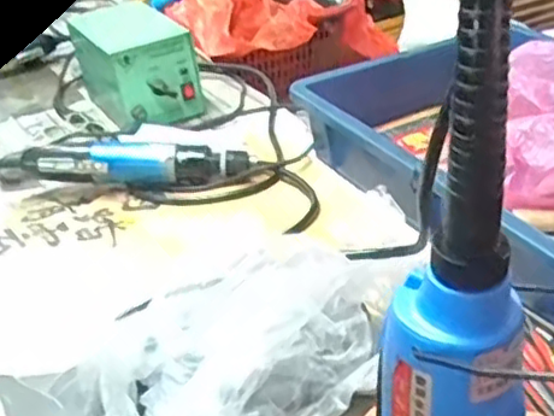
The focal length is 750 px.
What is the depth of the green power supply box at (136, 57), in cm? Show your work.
Edge pixels: (127, 1), (161, 124)
Real span across the line of sight ≈ 14.4 cm
Apparent span = sqrt((161 - 127)^2 + (124 - 1)^2) = 128 px
Distance = focal length * real span / apparent span = 750 * 14.4 / 128 = 84.4 cm
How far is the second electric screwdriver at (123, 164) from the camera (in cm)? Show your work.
Edge pixels: (20, 160), (248, 170)
Real span across the line of sight ≈ 21.4 cm
Apparent span = sqrt((248 - 20)^2 + (170 - 160)^2) = 228 px
Distance = focal length * real span / apparent span = 750 * 21.4 / 228 = 70.4 cm
